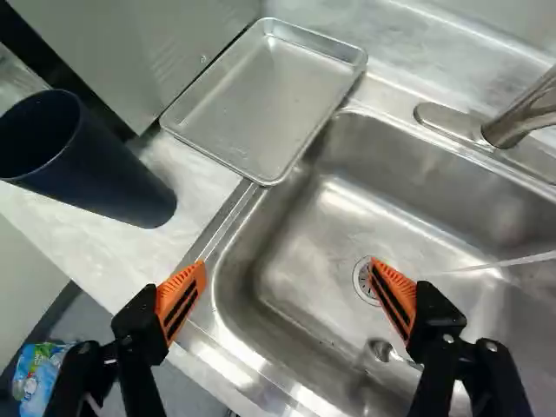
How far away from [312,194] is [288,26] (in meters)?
0.34

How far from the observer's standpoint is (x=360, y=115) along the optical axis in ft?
1.20

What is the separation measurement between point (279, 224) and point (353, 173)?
0.21 meters

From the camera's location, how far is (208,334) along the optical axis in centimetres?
25.9

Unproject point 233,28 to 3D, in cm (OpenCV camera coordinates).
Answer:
(-9.5, -34.0, 36.6)

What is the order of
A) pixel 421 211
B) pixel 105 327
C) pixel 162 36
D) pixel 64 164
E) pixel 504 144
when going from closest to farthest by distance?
pixel 64 164
pixel 162 36
pixel 504 144
pixel 421 211
pixel 105 327

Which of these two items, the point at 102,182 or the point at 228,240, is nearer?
the point at 102,182

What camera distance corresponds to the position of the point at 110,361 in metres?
0.10

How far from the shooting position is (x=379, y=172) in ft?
1.46

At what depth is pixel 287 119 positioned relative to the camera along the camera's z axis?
14.25 inches

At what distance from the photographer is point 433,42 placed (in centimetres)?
33.0

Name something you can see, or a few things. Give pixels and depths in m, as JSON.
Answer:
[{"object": "metal tray", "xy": [270, 96], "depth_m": 0.379}, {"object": "cup", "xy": [96, 169], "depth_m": 0.180}]

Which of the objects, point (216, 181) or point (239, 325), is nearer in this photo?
point (239, 325)

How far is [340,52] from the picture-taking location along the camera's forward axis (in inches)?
15.20

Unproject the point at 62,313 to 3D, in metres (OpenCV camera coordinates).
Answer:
(-1.200, 0.514, 1.078)

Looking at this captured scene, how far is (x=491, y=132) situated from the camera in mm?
314

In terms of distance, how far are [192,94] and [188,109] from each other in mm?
27

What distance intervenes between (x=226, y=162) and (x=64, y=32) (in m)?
0.20
